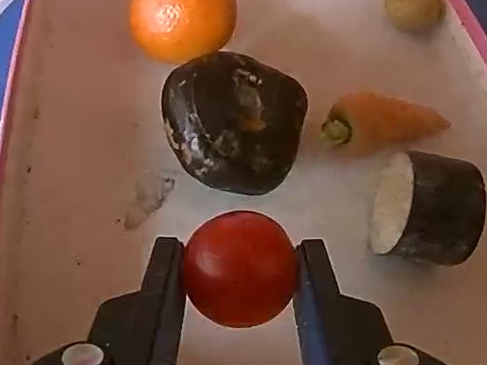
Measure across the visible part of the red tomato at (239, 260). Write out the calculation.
Actual span ≈ 2.4 cm
Edges: (239, 211), (239, 326)
Span in pixels = 326 - 211 = 115 px
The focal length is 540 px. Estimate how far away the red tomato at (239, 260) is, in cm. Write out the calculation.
Distance from the camera = focal length × actual span / span in pixels = 540 × 2.4 / 115 = 11.3 cm
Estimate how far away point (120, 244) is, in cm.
15.8
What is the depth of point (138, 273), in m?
0.153
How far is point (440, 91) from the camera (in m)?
0.230
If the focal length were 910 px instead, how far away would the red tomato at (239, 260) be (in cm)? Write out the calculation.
Distance from the camera = focal length × actual span / span in pixels = 910 × 2.4 / 115 = 19.0 cm
